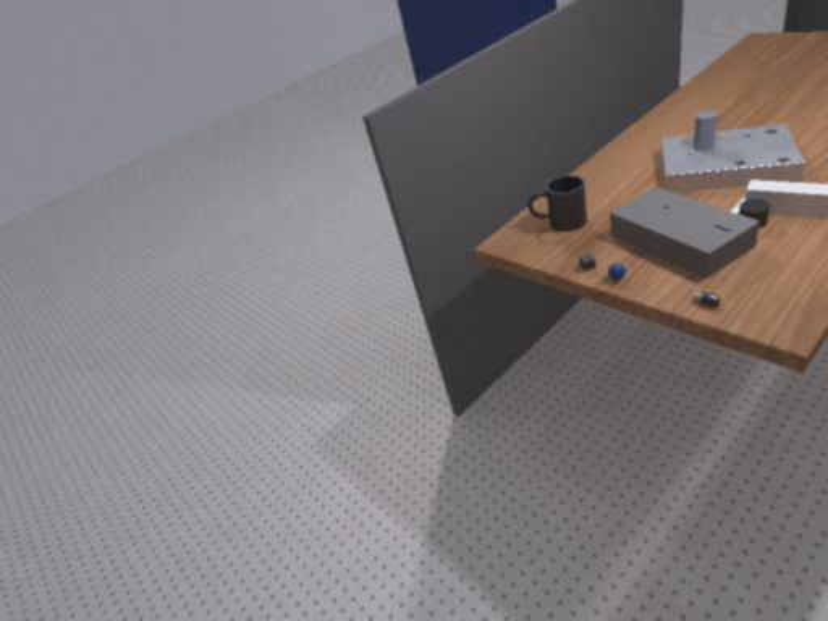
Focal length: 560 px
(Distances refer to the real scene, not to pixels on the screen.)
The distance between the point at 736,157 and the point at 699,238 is 0.285 m.
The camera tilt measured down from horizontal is 37 degrees.
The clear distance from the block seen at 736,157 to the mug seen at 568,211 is 0.156 m.
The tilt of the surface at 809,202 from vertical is 0 degrees.
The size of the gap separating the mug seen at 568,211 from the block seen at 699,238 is 0.060 m.
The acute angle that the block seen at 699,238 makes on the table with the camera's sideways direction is 60 degrees.
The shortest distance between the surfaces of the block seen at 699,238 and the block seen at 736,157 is 0.060 m.
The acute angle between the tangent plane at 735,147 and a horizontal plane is 0 degrees.
